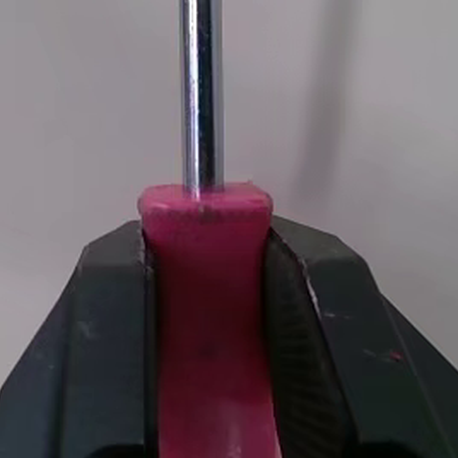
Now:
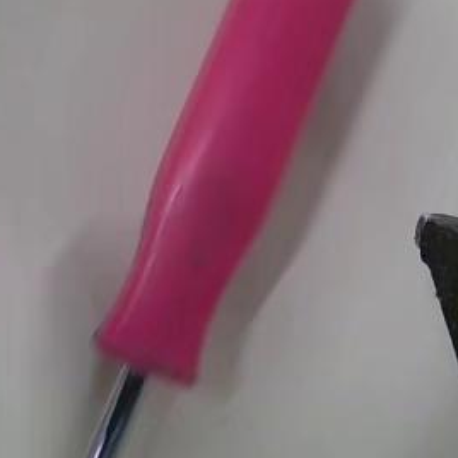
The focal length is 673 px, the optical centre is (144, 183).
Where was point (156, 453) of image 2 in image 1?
out of view
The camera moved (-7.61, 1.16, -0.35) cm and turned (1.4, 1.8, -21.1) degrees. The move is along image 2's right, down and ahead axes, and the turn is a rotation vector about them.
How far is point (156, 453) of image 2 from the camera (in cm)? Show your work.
Match in image 1: out of view, so can't triangulate
Depth ≈ 11.2 cm
